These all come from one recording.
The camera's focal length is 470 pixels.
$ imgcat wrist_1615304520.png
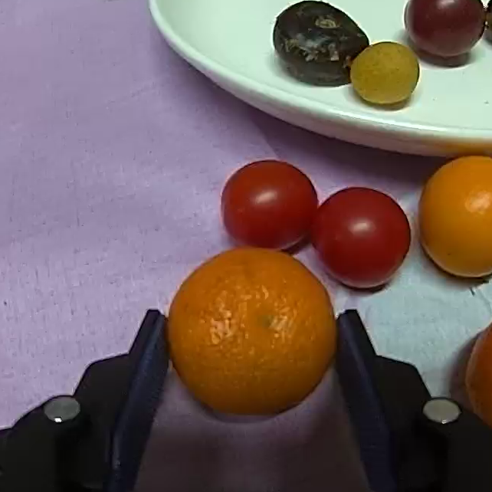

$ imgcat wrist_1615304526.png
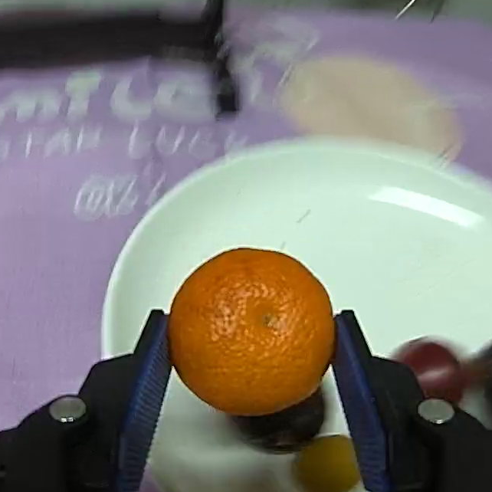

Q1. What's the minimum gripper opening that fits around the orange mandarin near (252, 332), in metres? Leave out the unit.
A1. 0.040

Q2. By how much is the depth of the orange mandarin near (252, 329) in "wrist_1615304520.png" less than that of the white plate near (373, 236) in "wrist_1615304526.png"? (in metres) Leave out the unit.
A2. 0.166

